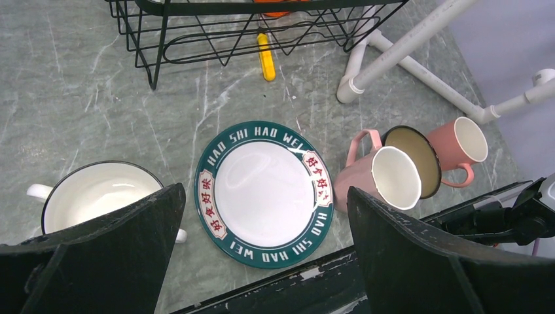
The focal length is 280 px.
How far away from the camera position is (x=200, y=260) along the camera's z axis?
0.336 meters

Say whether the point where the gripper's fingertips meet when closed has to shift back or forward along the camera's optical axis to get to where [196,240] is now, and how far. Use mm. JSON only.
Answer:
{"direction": "forward", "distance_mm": 192}

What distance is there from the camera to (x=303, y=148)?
1.401 ft

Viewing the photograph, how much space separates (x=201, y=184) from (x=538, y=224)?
511 mm

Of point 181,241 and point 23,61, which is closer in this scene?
point 181,241

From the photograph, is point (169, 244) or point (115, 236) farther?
point (169, 244)

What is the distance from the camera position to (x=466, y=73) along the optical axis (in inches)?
29.68

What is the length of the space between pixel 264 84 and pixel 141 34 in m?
0.191

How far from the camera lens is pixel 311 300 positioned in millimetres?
373

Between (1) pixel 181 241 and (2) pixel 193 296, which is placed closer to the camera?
(1) pixel 181 241

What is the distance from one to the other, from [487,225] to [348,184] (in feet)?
1.085

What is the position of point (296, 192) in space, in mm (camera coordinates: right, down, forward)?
(28, 49, 412)

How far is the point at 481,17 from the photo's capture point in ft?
2.431

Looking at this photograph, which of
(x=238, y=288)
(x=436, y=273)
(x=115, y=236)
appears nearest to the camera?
(x=436, y=273)

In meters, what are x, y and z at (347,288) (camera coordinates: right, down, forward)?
(0.102, 0.185, 0.401)

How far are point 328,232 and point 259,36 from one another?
13.29 inches

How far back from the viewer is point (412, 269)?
7.7cm

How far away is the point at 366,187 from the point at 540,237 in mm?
328

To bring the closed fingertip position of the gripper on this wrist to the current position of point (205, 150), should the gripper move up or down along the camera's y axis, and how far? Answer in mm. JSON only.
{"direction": "up", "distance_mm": 28}

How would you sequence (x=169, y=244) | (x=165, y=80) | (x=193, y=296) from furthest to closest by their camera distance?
(x=165, y=80)
(x=193, y=296)
(x=169, y=244)

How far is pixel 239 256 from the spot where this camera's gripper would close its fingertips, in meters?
0.212

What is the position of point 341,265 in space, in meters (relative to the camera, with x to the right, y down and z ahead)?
(0.095, 0.156, 0.409)

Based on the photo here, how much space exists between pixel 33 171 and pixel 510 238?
69.9cm

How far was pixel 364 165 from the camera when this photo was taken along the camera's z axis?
36.2 cm

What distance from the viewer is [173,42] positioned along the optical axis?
0.415m

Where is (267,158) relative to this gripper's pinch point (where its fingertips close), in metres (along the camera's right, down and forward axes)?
(-0.008, -0.018, 0.263)

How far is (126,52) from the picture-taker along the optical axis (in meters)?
0.383
